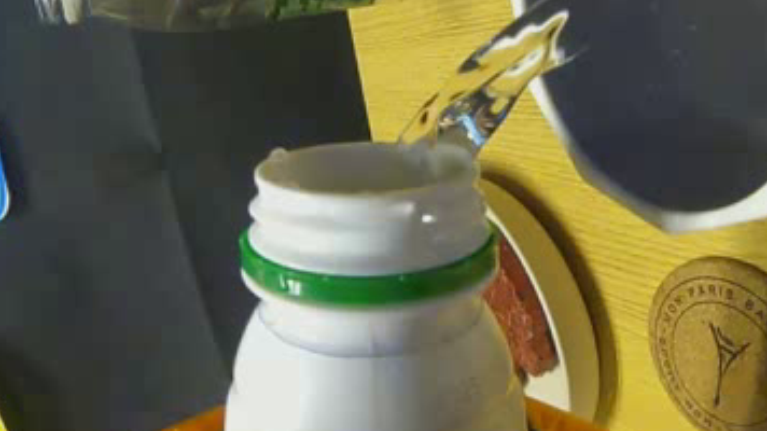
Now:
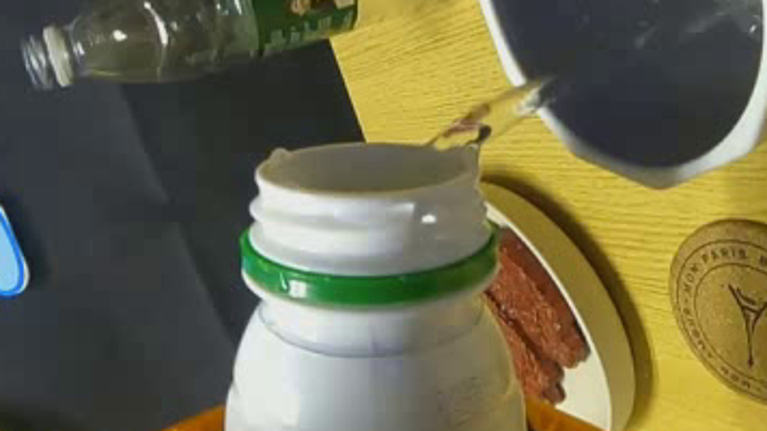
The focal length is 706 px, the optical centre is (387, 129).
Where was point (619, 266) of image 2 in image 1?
[602, 284]
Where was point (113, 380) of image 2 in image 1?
[76, 318]
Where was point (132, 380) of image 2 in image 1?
[96, 320]
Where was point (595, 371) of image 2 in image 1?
[560, 385]
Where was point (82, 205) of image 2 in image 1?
[73, 140]
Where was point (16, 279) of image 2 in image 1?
out of view
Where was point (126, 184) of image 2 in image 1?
[118, 128]
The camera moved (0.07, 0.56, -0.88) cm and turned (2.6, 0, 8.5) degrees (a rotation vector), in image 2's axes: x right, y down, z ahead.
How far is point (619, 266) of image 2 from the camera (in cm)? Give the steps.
In image 1: (602, 284)
Lens distortion: too large to triangulate
Depth by eye ≈ 31.2 cm
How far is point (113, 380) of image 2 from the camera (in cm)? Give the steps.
In image 1: (76, 318)
Lens distortion: too large to triangulate
Depth by eye ≈ 62.9 cm
